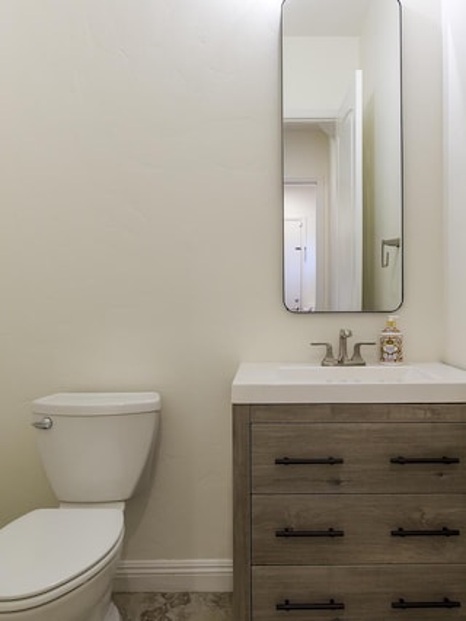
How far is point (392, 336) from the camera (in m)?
1.829
